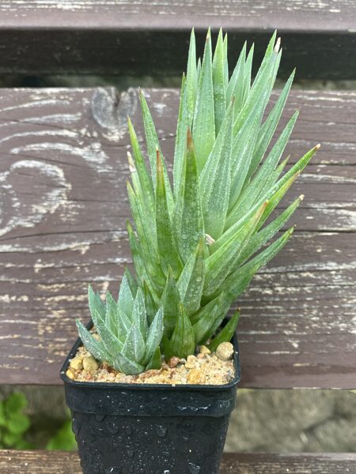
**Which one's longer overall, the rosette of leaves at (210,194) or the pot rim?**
The rosette of leaves

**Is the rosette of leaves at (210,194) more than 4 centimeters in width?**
Yes

